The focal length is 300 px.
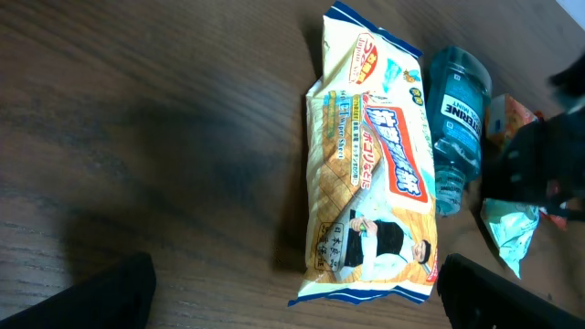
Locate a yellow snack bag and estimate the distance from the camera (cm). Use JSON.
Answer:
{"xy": [371, 174], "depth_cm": 18.4}

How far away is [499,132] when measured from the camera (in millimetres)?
338

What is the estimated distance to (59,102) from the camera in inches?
6.07

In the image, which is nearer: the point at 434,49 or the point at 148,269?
the point at 148,269

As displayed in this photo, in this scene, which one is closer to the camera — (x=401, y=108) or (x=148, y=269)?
(x=148, y=269)

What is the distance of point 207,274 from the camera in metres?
0.171

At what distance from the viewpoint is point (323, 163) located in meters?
0.189

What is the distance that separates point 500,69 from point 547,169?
0.835 feet

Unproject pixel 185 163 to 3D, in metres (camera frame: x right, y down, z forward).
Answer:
(-0.066, -0.001, 0.178)

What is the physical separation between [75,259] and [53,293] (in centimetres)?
1.6

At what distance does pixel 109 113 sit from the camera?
0.164 metres

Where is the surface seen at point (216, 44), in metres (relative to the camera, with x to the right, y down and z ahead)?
(-0.054, -0.084, 0.205)

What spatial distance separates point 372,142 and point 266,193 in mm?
78

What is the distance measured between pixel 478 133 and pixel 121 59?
296 millimetres

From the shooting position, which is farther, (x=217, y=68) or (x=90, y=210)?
(x=217, y=68)

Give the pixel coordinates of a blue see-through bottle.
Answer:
(454,119)

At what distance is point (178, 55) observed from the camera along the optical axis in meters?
0.191

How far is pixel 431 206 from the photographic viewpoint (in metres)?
0.210

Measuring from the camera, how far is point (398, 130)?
219 millimetres
